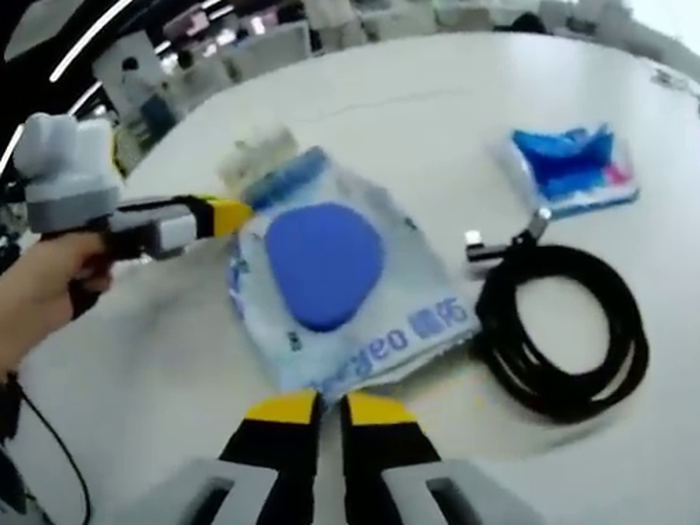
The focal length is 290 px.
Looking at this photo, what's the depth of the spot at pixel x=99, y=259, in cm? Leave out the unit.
14.3
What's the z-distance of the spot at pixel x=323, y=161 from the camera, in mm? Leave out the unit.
254
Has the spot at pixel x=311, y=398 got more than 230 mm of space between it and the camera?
Nope.
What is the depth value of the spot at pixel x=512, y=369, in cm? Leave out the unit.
11.6
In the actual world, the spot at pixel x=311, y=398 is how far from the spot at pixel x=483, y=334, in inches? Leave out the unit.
3.4
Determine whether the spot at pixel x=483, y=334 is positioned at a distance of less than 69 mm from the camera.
Nope.
